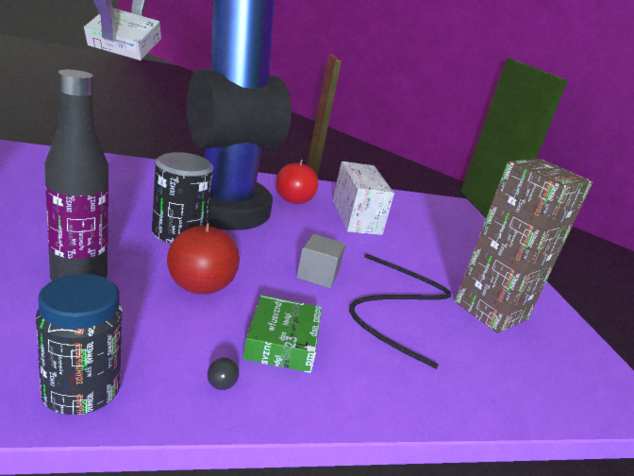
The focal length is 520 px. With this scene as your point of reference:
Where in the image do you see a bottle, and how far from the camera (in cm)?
[76,184], 53.2 cm

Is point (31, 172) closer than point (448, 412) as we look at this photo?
No

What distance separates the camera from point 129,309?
0.575 meters

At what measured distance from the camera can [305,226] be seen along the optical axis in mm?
841

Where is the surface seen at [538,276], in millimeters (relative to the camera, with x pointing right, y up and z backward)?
(288, -50, -660)

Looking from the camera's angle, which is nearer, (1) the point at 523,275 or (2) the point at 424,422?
(2) the point at 424,422

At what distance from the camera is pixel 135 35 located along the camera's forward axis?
2.483 ft

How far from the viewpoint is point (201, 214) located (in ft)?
2.307

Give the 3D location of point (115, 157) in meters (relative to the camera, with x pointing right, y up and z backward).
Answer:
(-0.359, 0.144, -0.937)

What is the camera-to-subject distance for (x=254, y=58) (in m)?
0.707

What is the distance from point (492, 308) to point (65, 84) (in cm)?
55.3

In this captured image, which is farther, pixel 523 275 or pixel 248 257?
pixel 248 257

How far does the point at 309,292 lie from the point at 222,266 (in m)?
0.134

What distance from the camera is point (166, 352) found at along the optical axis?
0.526 metres

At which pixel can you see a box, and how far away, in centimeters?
(127, 34), 75.6 centimeters

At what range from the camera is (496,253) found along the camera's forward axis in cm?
65.4

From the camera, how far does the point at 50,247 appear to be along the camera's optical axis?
0.573 meters

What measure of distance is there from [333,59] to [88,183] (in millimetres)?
2271

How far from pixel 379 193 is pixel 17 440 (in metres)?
0.581
